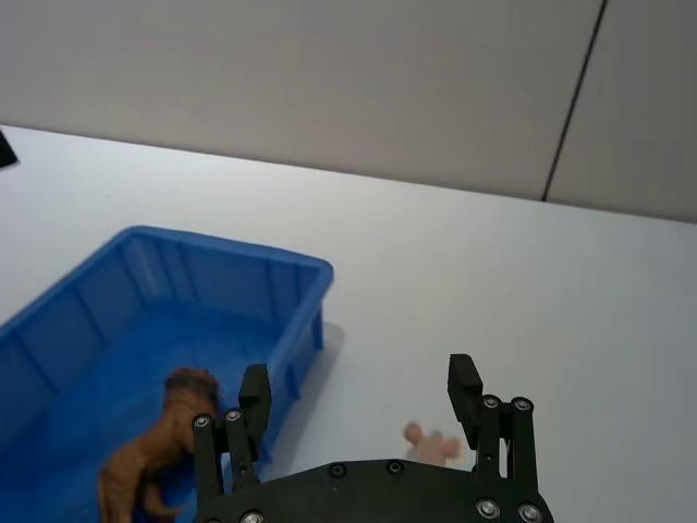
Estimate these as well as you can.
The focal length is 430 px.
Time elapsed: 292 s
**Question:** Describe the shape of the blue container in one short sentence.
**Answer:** It is a rectangular, open-topped box with rounded corners.

**Question:** Measure the pig at (432,445) to the brown doll at (151,449), straight line. No need to be exact.
**Answer:** 157mm.

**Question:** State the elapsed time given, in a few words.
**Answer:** 292 seconds

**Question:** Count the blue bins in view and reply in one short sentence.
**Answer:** There is one blue bin.

**Question:** If I'm looking through this camera, how far away is the pig at (432,445)? No need to be exact.
**Answer:** 232mm.

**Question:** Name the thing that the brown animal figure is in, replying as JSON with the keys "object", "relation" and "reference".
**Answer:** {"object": "brown animal figure", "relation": "in", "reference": "blue plastic bin"}

